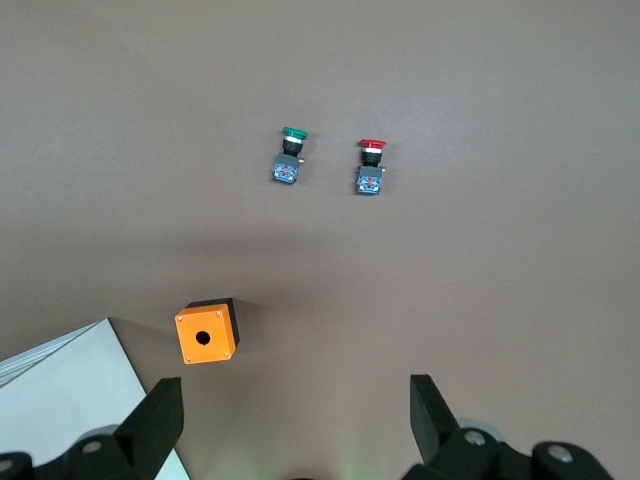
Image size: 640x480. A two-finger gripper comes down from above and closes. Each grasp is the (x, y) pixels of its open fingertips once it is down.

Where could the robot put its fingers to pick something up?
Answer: [[273, 150], [308, 161]]

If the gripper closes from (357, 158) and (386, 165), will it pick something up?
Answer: Yes

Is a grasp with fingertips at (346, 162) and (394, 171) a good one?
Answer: Yes

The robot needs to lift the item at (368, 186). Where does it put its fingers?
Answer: [[353, 164], [388, 169]]

